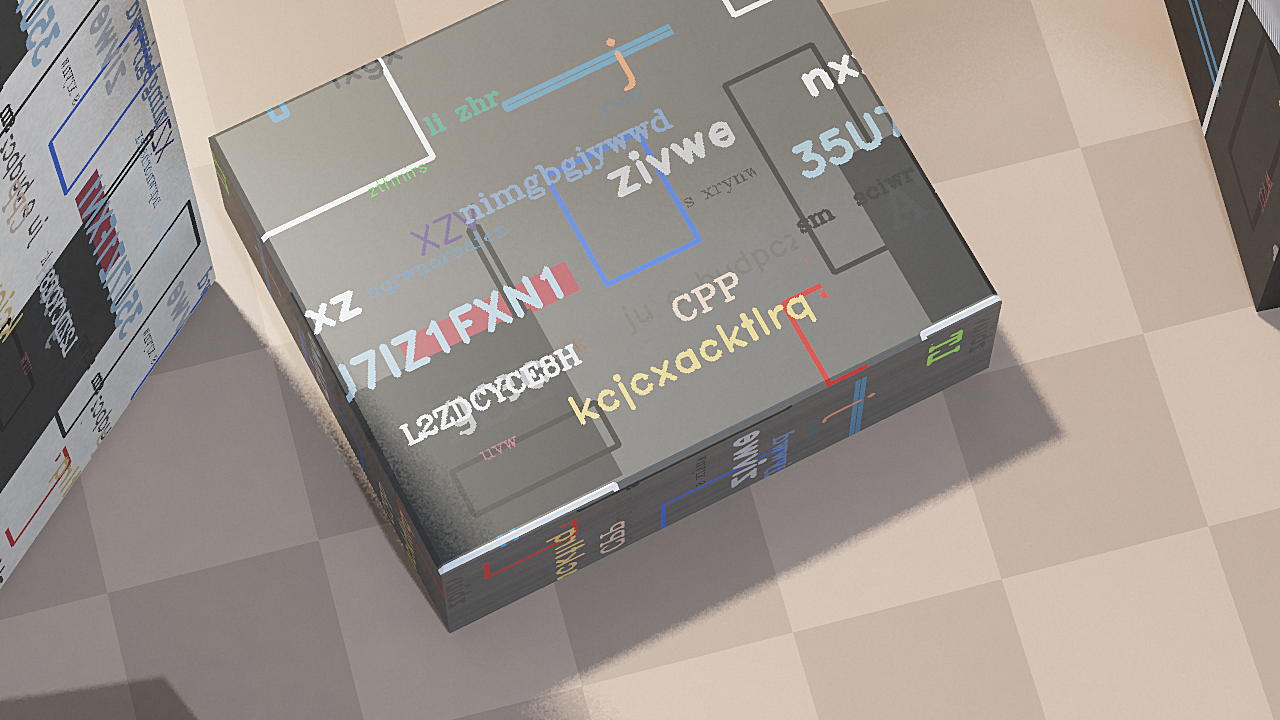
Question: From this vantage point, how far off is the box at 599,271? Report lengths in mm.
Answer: 554 mm

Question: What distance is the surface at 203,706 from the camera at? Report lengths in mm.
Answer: 558 mm

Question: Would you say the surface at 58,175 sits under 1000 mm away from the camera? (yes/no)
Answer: yes

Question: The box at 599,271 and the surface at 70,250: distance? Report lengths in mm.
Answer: 75 mm

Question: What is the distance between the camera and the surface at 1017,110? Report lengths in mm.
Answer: 591 mm

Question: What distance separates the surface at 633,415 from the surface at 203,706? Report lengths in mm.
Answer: 72 mm

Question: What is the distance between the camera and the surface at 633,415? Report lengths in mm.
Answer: 546 mm

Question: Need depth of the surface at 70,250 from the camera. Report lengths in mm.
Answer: 521 mm

